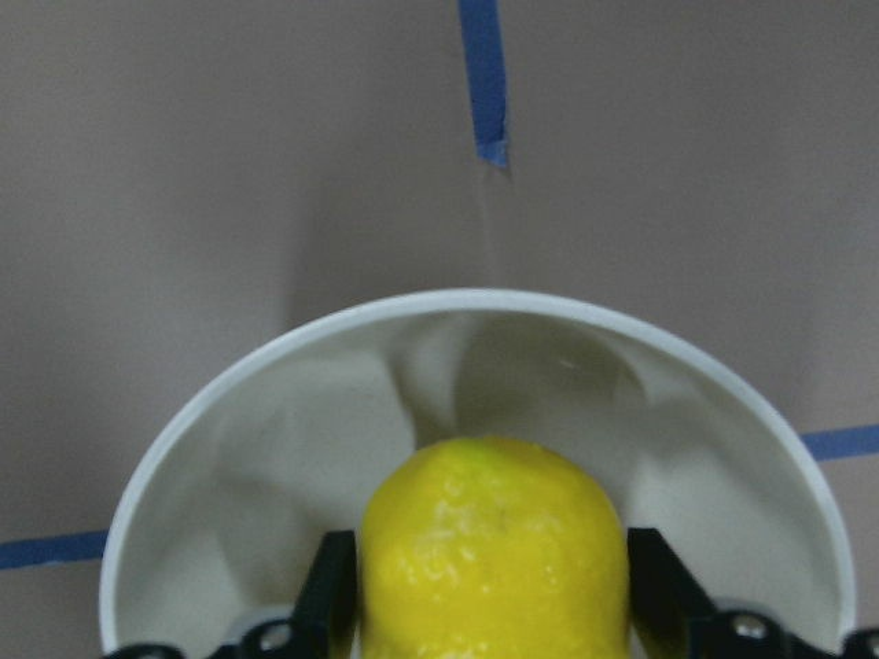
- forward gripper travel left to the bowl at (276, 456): 2.0 cm
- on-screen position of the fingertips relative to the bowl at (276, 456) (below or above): below
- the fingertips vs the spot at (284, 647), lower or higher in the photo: higher
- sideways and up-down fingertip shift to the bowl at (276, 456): 5.8 cm to the left, 2.0 cm up
